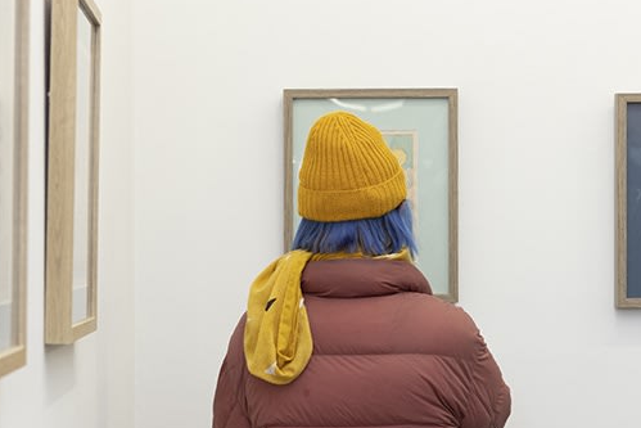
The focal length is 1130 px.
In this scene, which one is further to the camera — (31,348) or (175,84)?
(175,84)

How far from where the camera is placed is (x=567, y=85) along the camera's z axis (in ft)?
9.11

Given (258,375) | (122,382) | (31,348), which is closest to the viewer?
(31,348)

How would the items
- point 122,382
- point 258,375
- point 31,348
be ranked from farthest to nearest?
point 122,382 > point 258,375 > point 31,348

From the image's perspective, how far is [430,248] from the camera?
271 cm

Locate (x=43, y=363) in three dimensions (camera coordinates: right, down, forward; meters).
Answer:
(-0.39, 0.21, 1.55)

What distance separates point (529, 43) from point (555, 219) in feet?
1.40

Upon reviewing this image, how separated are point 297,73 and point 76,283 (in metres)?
1.12

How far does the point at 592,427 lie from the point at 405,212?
1024 mm

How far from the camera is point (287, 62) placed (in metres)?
2.74

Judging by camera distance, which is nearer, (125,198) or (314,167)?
(314,167)

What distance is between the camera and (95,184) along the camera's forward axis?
196cm

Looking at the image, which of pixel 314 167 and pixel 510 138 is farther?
pixel 510 138

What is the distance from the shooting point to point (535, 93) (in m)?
2.77

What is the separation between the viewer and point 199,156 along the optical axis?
107 inches

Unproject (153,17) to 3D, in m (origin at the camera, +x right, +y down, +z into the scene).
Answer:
(-0.40, -0.47, 2.73)

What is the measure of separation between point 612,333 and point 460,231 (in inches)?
17.4

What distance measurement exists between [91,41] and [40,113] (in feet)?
1.44

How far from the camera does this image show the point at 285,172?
2.68 meters

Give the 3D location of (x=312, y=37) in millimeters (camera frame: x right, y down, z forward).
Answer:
(-19, -418, 2743)

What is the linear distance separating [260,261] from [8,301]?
1477mm

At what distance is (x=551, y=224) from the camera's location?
2753 mm

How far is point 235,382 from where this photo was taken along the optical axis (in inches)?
79.6
